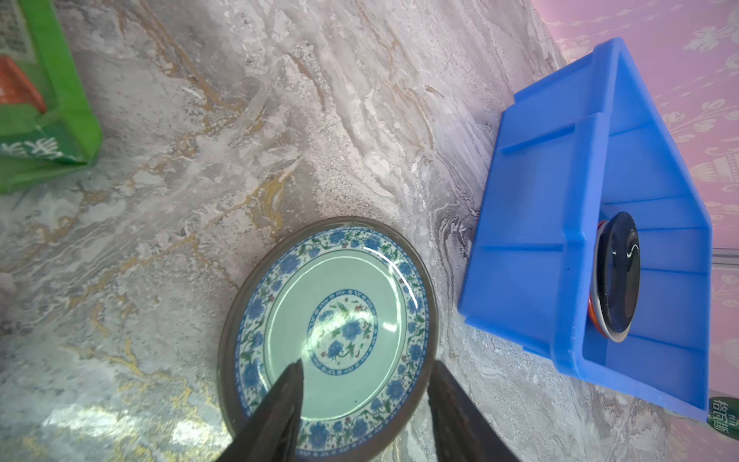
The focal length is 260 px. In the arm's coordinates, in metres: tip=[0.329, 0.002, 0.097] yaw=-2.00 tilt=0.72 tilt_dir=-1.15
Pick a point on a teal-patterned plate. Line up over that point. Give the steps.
Teal-patterned plate: at (335, 305)
Spot straight below the gripper: (297, 318)
Offset right in the picture ≈ 0.025 m
Offset up in the picture ≈ 0.005 m
Picture right, in the arm's axes = (cos(yaw), sin(yaw)) = (cos(-2.00), sin(-2.00)) = (-0.416, -0.909)
Picture up, in the arm's axes = (-sin(yaw), cos(yaw)) = (0.909, -0.416)
Move = offset right × picture right + offset up × picture up = 0.025 × (-0.416, -0.909) + 0.005 × (0.909, -0.416) = (-0.006, -0.025) m
Target = tip + move = (0.329, 0.002) + (-0.006, -0.025) = (0.323, -0.023) m
Distance to move = √((-0.006)² + (-0.025)²) = 0.026 m
Lined up before moving (within 0.02 m)? 0.026 ≥ 0.02, so no
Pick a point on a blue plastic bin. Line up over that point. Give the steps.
Blue plastic bin: at (586, 159)
Spot straight below the gripper: (297, 318)
Offset right in the picture ≈ 0.164 m
Offset up in the picture ≈ 0.097 m
Picture right, in the arm's axes = (cos(yaw), sin(yaw)) = (cos(-2.00), sin(-2.00)) = (-0.416, -0.909)
Picture up, in the arm's axes = (-sin(yaw), cos(yaw)) = (0.909, -0.416)
Move = offset right × picture right + offset up × picture up = 0.164 × (-0.416, -0.909) + 0.097 × (0.909, -0.416) = (0.020, -0.189) m
Target = tip + move = (0.329, 0.002) + (0.020, -0.189) = (0.349, -0.187) m
Distance to move = √(0.020² + (-0.189)²) = 0.190 m
Lined up before moving (within 0.02 m)? 0.190 ≥ 0.02, so no
